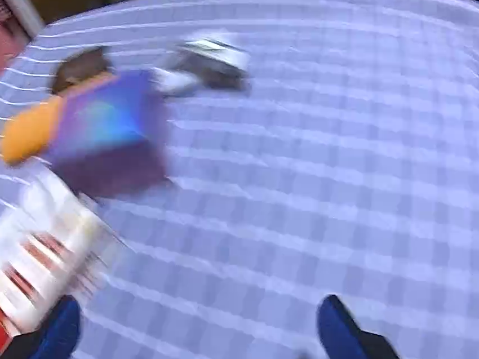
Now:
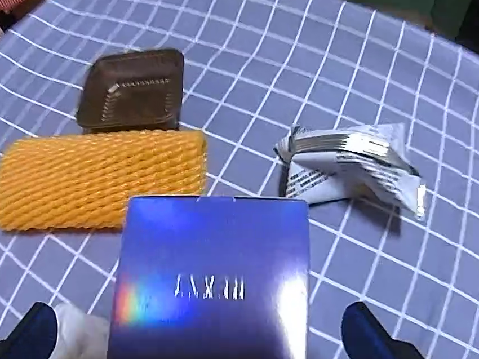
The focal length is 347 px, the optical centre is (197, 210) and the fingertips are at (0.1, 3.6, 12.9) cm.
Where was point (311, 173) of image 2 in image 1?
[180, 74]
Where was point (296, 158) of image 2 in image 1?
[166, 67]
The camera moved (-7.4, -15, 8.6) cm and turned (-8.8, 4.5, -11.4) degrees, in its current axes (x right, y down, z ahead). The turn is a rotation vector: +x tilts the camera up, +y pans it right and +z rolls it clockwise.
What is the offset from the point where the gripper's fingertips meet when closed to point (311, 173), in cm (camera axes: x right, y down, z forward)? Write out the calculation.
Match in image 1: (180, 74)
Lens distortion: too large to triangulate
Depth: about 18.1 cm
Right of the camera: about 6.2 cm
Down from the camera: about -2.0 cm
Offset = (right, down, depth) - fingertips = (6.2, -2.0, 18.1) - (0.1, 3.6, 12.9) = (6.1, -5.6, 5.2) cm
Between the fingers? no
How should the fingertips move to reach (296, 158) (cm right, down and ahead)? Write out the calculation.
Match in image 1: (166, 67)
Lens distortion: too large to triangulate
Depth: about 17.7 cm
Right of the camera: about 5.2 cm
Down from the camera: about -2.7 cm
Offset = (right, down, depth) - fingertips = (5.2, -2.7, 17.7) - (0.1, 3.6, 12.9) = (5.1, -6.3, 4.8) cm
Between the fingers? no
